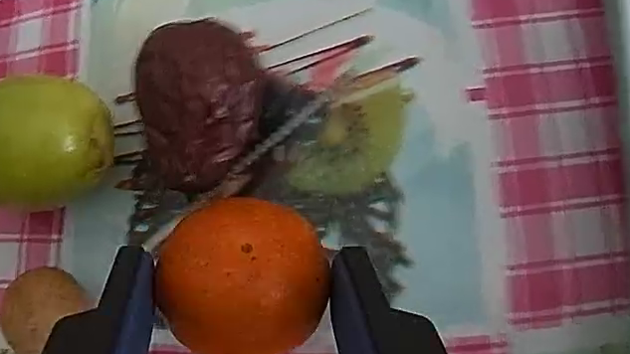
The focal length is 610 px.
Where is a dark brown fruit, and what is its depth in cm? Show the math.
Location: (199, 100)
Edges: (136, 111), (265, 100)
Apparent size = √((265 - 136)² + (111 - 100)²) = 129 px
Physical size ≈ 3.3 cm
Distance from the camera = focal length · physical size / apparent size = 610 · 3.3 / 129 = 15.6 cm
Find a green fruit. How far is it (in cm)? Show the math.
Location: (30, 140)
Edges: (31, 75), (31, 211)
Apparent size = 211 - 75 = 136 px
Physical size ≈ 3.7 cm
Distance from the camera = focal length · physical size / apparent size = 610 · 3.7 / 136 = 16.6 cm
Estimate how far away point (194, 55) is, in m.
0.150
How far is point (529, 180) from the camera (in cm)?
13.9
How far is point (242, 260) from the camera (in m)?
0.114
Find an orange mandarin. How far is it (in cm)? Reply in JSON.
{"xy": [243, 279], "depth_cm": 11.3}
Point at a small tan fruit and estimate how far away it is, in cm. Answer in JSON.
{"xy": [40, 308], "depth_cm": 14.5}
